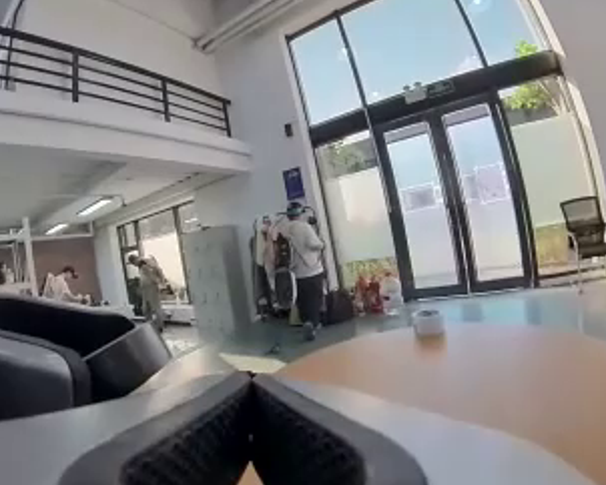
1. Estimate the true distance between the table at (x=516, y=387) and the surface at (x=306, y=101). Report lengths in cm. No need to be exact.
407 cm
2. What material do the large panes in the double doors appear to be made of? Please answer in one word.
Glass
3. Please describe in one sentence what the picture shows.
The picture shows a bright, high-ceilinged indoor space with a round wooden-coloured tabletop in the foreground, several people in the background, grey lockers, a balcony with a black railing and tall glass double doors.
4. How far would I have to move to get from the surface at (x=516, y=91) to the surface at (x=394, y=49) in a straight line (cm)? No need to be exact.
157 cm
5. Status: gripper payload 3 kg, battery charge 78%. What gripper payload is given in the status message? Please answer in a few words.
3 kg
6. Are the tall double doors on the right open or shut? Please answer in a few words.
They are shut.
